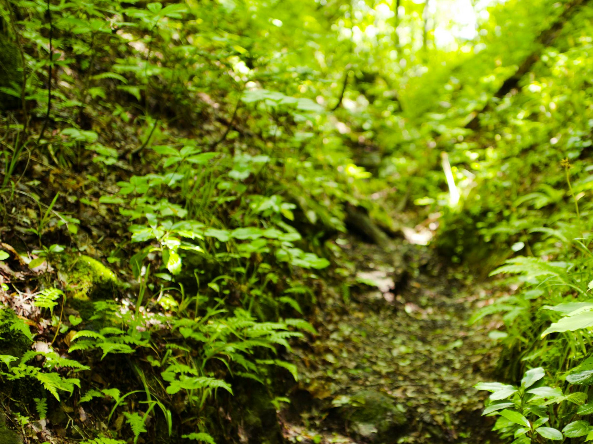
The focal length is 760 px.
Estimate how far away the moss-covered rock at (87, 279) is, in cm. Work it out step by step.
Opposite edges: (59, 277), (116, 277)
True size ≈ 30.2 cm
Apparent size = 116 - 59 = 57 px
Distance = focal length * true size / apparent size = 760 * 30.2 / 57 = 402.7 cm
